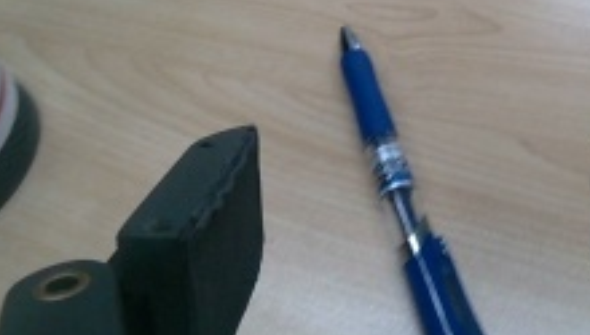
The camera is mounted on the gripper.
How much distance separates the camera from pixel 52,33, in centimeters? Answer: 25.4cm
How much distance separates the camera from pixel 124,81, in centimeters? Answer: 23.1cm
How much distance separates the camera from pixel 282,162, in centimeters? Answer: 19.7cm
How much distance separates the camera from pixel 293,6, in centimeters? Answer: 23.7cm
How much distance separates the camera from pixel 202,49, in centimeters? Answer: 23.3cm
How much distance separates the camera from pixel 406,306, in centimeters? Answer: 16.3cm
